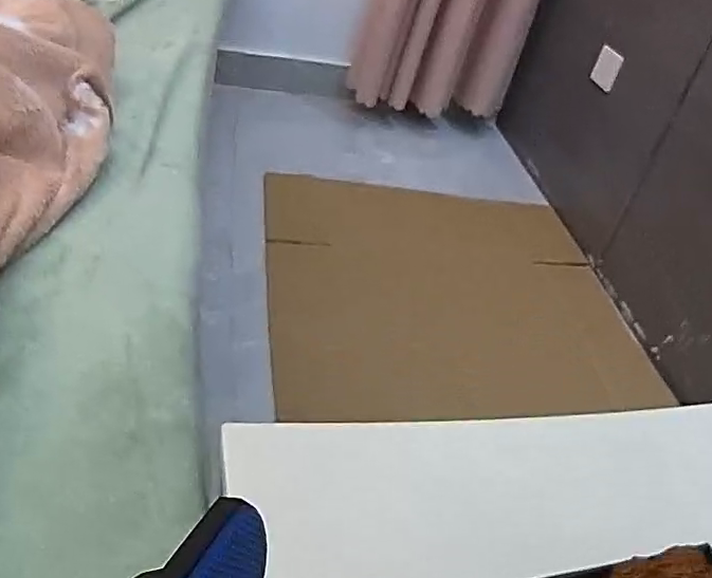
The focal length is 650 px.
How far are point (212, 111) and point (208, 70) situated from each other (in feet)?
2.989

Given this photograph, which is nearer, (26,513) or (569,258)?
(26,513)

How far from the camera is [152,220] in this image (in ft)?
1.378

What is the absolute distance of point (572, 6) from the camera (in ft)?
4.739

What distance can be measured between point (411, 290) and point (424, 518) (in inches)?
34.30

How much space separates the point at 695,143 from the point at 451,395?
622 mm

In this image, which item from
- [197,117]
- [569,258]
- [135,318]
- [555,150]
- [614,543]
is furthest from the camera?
[555,150]

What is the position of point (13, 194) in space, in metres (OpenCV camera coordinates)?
(-0.216, -0.058, 0.362)

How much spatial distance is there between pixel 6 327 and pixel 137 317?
75 mm

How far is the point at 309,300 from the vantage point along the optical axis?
1.069 metres

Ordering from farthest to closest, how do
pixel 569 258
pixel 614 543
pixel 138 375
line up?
pixel 569 258, pixel 138 375, pixel 614 543

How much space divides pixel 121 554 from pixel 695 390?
1003 millimetres

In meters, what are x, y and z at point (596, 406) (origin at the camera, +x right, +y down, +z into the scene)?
(0.382, 0.190, 0.985)

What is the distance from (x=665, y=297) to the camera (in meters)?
1.078

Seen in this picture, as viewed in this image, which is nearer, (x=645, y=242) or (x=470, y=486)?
(x=470, y=486)

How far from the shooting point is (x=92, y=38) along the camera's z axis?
0.490 m

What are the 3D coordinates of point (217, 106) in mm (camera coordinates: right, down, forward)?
(-357, -445, 1552)

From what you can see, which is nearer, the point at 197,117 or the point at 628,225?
the point at 197,117

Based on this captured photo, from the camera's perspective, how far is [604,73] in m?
1.301

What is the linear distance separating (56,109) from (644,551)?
1.530 feet

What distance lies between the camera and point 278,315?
1.025 metres

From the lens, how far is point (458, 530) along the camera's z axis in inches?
10.69

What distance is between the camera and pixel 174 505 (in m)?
0.261
